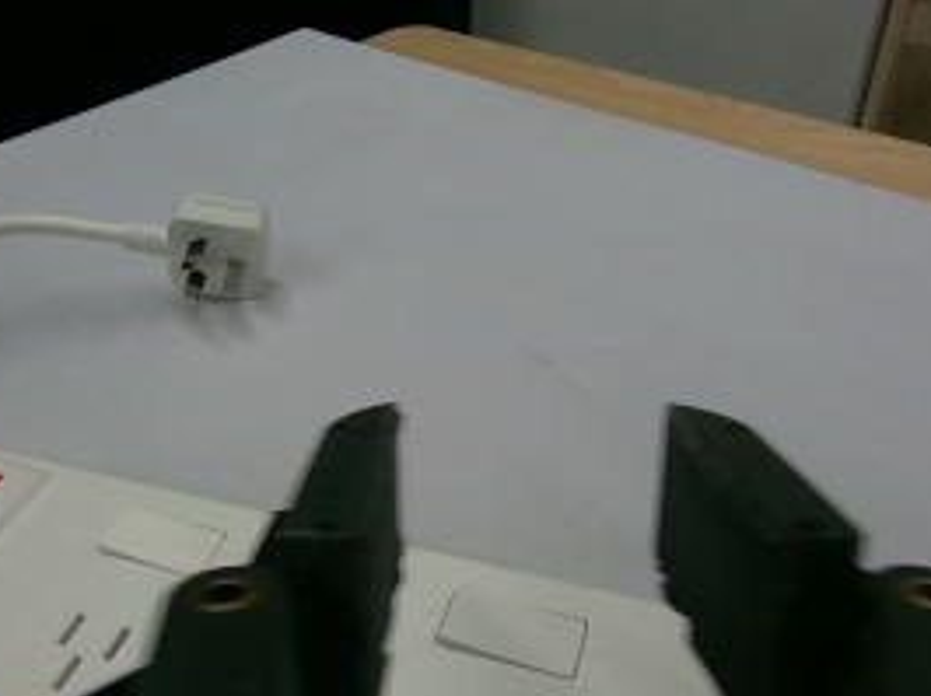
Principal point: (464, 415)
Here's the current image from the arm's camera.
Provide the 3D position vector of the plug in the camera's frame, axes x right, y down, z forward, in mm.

(-88, -68, 276)

